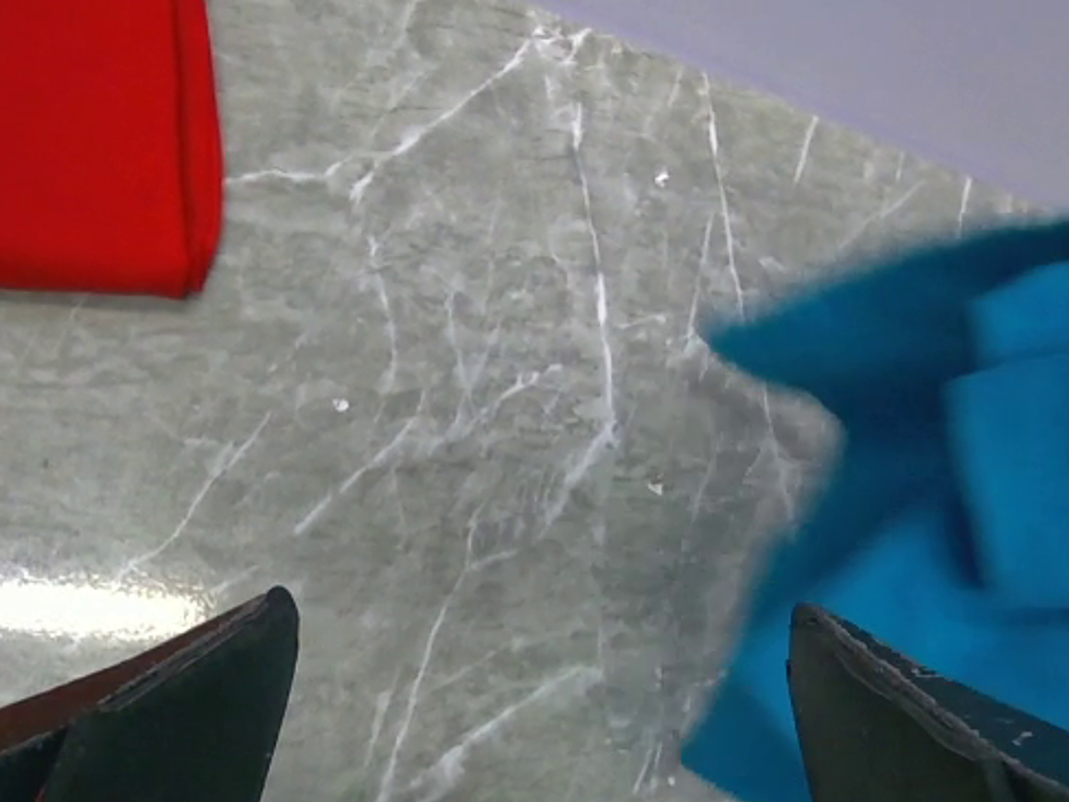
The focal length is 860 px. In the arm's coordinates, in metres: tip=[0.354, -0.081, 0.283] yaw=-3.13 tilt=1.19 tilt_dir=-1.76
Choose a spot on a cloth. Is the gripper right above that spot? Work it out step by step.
Cloth: at (1045, 511)
Going straight down, the gripper lands at: (302, 696)
Error right in the picture ≈ 0.152 m
Error up in the picture ≈ 0.040 m
Picture right, in the arm's axes = (cos(yaw), sin(yaw)) = (cos(-3.13), sin(-3.13)) = (-1.000, -0.012)
Picture up, in the arm's axes = (-sin(yaw), cos(yaw)) = (0.012, -1.000)
Move = error right × picture right + error up × picture up = 0.152 × (-1.000, -0.012) + 0.040 × (0.012, -1.000) = (-0.152, -0.042) m
Target = tip + move = (0.354, -0.081) + (-0.152, -0.042) = (0.202, -0.123) m
Distance to move = √((-0.152)² + (-0.042)²) = 0.158 m
Lined up (within 0.02 m)? 0.158 ≥ 0.02, so no
